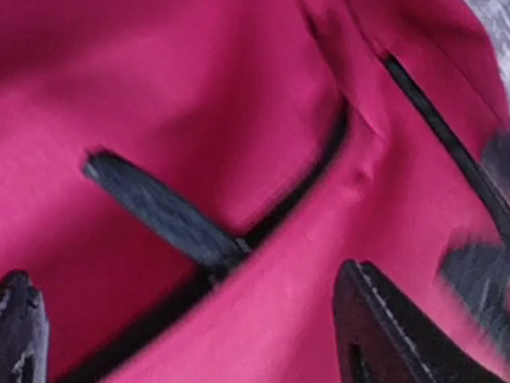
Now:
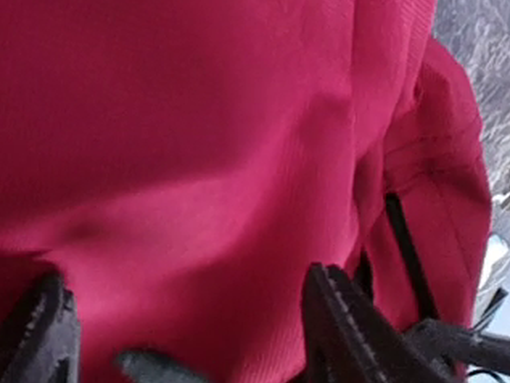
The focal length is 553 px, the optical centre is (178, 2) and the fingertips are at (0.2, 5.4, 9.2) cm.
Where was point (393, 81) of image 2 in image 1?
out of view
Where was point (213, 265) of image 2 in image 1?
[190, 111]
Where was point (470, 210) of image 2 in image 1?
[471, 49]
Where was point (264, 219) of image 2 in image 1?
[223, 67]
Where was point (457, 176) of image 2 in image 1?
[446, 22]
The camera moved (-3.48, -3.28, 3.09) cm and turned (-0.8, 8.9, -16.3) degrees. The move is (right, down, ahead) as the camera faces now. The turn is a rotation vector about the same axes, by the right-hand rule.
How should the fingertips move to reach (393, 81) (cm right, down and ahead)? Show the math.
Match in image 1: out of view, so can't triangulate
Depth ~ 12.8 cm
Right of the camera ~ 5.3 cm
Down from the camera ~ 1.9 cm
Offset = (right, down, depth) - fingertips = (5.3, 1.9, 12.8) - (0.2, 5.4, 9.2) = (5.1, -3.5, 3.6) cm
Between the fingers? no
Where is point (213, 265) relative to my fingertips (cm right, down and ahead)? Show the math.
Match in image 1: (190, 111)
Lens distortion: too large to triangulate
Depth ~ 10.9 cm
Right of the camera ~ 0.7 cm
Down from the camera ~ 5.6 cm
Offset = (right, down, depth) - fingertips = (0.7, 5.6, 10.9) - (0.2, 5.4, 9.2) = (0.5, 0.2, 1.7) cm
Between the fingers? maybe
